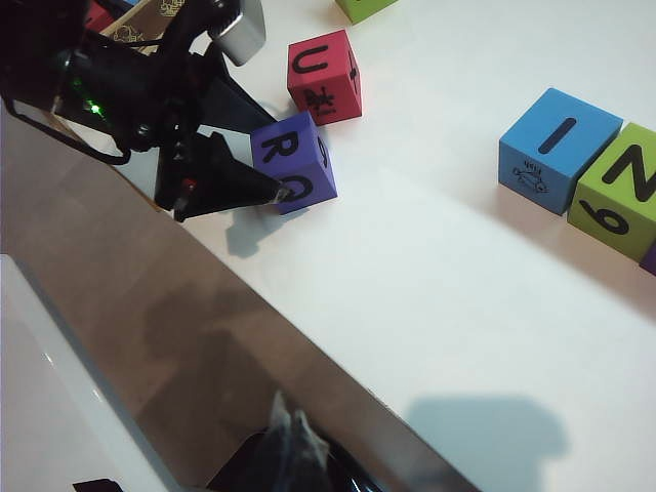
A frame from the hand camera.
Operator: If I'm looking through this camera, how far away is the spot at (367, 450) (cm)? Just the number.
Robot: 101.4
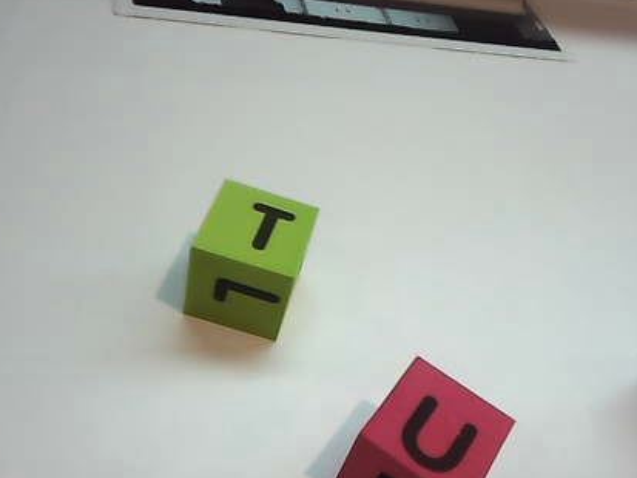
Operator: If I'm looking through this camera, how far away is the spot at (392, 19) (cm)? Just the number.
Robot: 62.1
